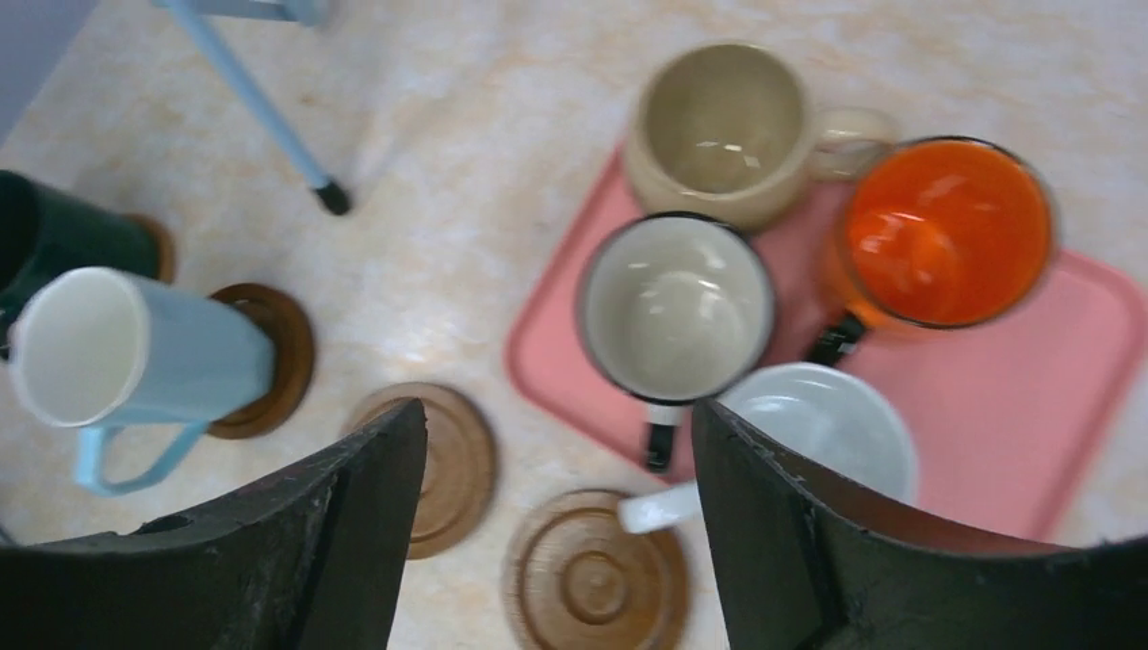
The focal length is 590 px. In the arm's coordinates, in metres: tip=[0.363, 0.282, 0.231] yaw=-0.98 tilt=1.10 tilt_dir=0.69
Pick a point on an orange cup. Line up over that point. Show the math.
Orange cup: at (942, 237)
Where the gripper would land: (630, 440)
Error right in the picture ≈ 0.177 m
Error up in the picture ≈ 0.109 m
Picture right, in the arm's axes = (cos(yaw), sin(yaw)) = (cos(-0.98), sin(-0.98)) = (0.557, -0.830)
Picture up, in the arm's axes = (-sin(yaw), cos(yaw)) = (0.830, 0.557)
Move = error right × picture right + error up × picture up = 0.177 × (0.557, -0.830) + 0.109 × (0.830, 0.557) = (0.189, -0.086) m
Goal = tip + move = (0.363, 0.282) + (0.189, -0.086) = (0.552, 0.196) m
Length of the move = √(0.189² + (-0.086)²) = 0.208 m
Lined up to begin with (within 0.02 m)? 0.208 ≥ 0.02, so no
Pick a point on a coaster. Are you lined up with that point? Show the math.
Coaster: at (596, 581)
Where the gripper would land: (630, 440)
Error right in the picture ≈ -0.020 m
Error up in the picture ≈ -0.080 m
Picture right, in the arm's axes = (cos(yaw), sin(yaw)) = (cos(-0.98), sin(-0.98)) = (0.557, -0.830)
Picture up, in the arm's axes = (-sin(yaw), cos(yaw)) = (0.830, 0.557)
Move = error right × picture right + error up × picture up = -0.020 × (0.557, -0.830) + (-0.080) × (0.830, 0.557) = (-0.078, -0.028) m
Goal = tip + move = (0.363, 0.282) + (-0.078, -0.028) = (0.285, 0.254) m
Length of the move = √((-0.078)² + (-0.028)²) = 0.083 m
Lined up (within 0.02 m)? 0.083 ≥ 0.02, so no
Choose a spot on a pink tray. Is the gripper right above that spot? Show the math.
Pink tray: at (1006, 392)
Where the gripper would land: (630, 440)
Error right in the picture ≈ 0.206 m
Error up in the picture ≈ 0.025 m
Picture right, in the arm's axes = (cos(yaw), sin(yaw)) = (cos(-0.98), sin(-0.98)) = (0.557, -0.830)
Picture up, in the arm's axes = (-sin(yaw), cos(yaw)) = (0.830, 0.557)
Move = error right × picture right + error up × picture up = 0.206 × (0.557, -0.830) + 0.025 × (0.830, 0.557) = (0.135, -0.157) m
Goal = tip + move = (0.363, 0.282) + (0.135, -0.157) = (0.498, 0.125) m
Length of the move = √(0.135² + (-0.157)²) = 0.207 m
Lined up (within 0.02 m)? 0.207 ≥ 0.02, so no
